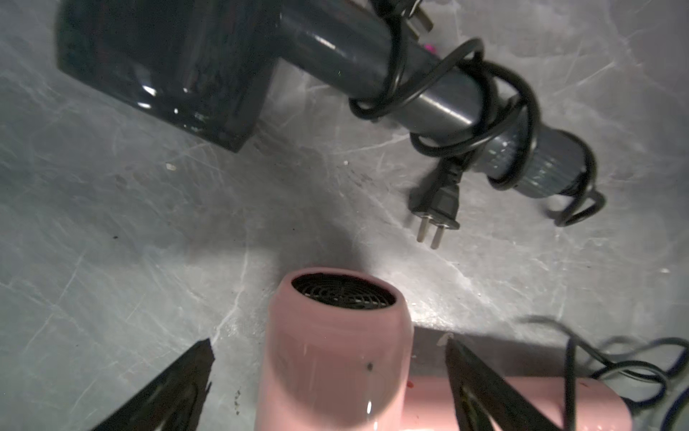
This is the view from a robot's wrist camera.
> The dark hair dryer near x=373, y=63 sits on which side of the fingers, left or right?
Right.
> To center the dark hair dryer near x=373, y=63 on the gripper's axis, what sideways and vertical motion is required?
18 mm right; 97 mm up.
